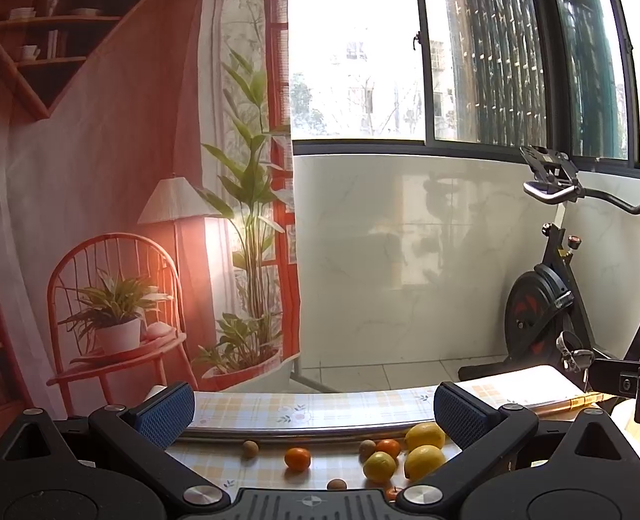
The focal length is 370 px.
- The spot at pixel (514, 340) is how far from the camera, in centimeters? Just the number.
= 148.3
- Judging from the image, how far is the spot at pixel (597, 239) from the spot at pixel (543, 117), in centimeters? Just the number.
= 82.5
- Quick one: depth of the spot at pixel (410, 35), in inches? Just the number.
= 60.3
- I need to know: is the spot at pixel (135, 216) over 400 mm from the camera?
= yes
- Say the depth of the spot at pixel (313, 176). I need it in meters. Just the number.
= 1.541
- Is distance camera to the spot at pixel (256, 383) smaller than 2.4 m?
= yes
